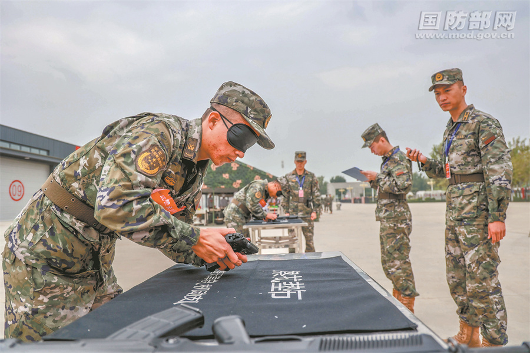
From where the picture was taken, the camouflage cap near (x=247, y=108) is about 1.27 m away.
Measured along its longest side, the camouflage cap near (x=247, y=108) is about 0.28 m.
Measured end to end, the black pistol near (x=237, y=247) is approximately 0.16 m.
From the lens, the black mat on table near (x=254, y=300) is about 0.95 m away.
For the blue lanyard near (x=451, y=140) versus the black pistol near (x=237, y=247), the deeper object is the blue lanyard.
